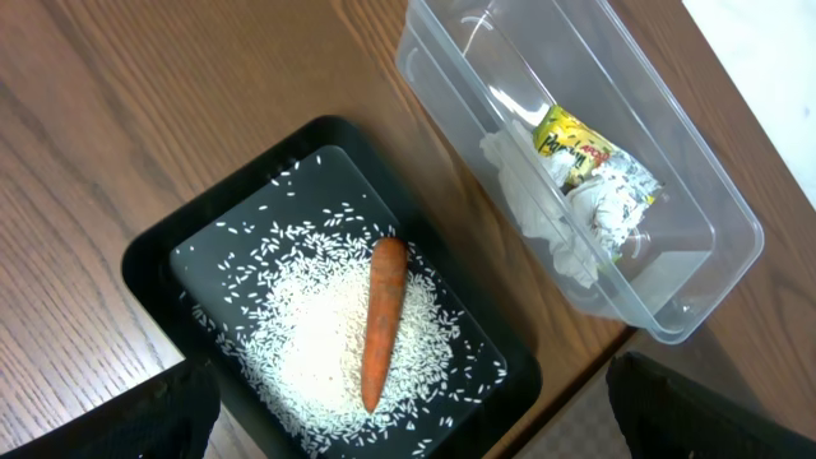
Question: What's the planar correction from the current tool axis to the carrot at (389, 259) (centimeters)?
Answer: 1.6 centimeters left, then 8.5 centimeters down

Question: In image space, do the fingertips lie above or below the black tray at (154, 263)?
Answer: Below

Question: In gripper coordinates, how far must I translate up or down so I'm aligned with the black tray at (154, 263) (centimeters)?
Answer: 7.9 centimeters down

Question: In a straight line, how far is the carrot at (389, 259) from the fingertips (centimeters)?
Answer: 21.9 centimeters

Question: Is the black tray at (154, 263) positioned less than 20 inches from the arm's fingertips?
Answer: Yep

